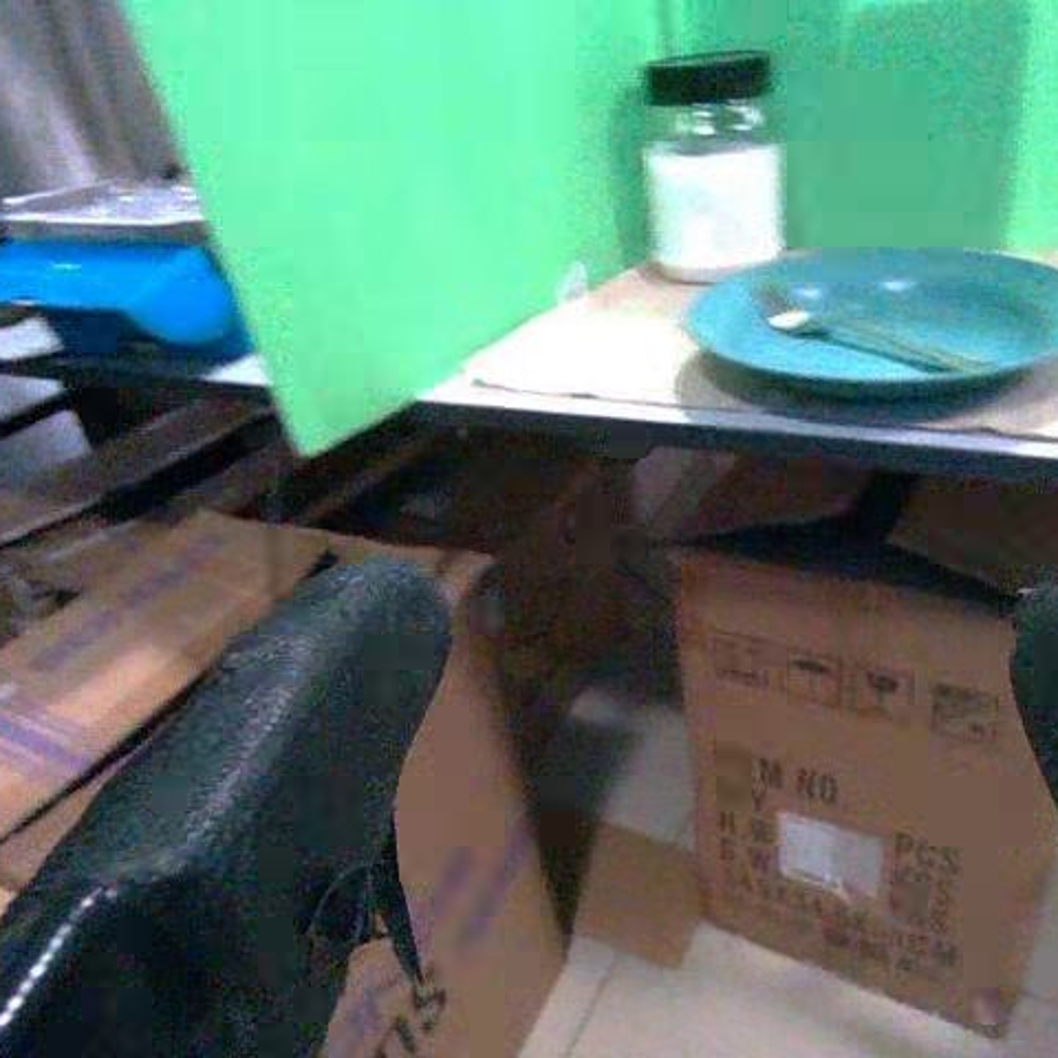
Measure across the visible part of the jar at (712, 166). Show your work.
Physical span ≈ 10.0 cm
Endpoints: (647, 173), (781, 160)
Span in pixels = √((781 - 647)² + (173 - 160)²) = 135 px
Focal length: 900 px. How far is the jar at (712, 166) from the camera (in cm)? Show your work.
Distance from the camera = focal length · physical span / span in pixels = 900 · 10.0 / 135 = 66.7 cm
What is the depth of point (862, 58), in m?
0.641
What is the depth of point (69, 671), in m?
0.633
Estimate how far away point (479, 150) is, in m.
0.554
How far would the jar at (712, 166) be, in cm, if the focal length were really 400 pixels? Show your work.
Distance from the camera = focal length · physical span / span in pixels = 400 · 10.0 / 135 = 29.6 cm
